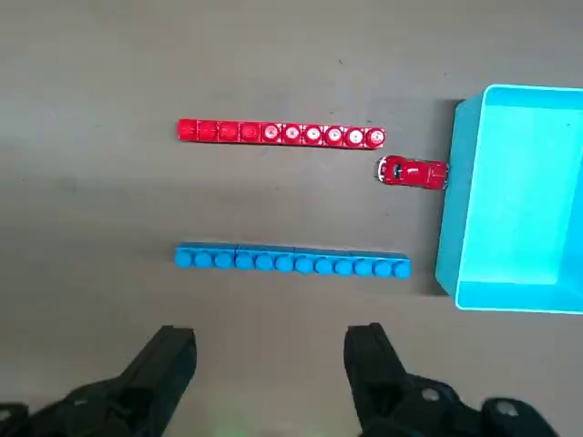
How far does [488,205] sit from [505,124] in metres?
0.134

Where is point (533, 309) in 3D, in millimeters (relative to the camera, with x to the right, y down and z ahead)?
(368, 135, 538)

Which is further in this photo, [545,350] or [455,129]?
[545,350]

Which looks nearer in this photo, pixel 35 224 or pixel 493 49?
pixel 493 49

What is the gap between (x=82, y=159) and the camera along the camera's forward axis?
0.569 m

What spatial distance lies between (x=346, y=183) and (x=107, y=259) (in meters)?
0.425

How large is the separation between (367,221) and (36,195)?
552 millimetres

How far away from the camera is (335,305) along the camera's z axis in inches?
24.48

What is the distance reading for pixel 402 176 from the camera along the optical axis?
0.561m

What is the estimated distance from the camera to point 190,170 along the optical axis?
0.576m

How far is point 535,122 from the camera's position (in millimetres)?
568

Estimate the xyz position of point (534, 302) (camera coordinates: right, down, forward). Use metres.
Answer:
(0.383, 0.129, 0.558)

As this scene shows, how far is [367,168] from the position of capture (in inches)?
22.83

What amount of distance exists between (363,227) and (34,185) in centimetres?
55.1

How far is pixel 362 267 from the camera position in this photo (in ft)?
1.826

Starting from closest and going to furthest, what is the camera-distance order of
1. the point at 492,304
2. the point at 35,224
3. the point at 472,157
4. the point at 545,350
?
1. the point at 472,157
2. the point at 492,304
3. the point at 35,224
4. the point at 545,350

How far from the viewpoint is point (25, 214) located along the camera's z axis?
0.584 meters
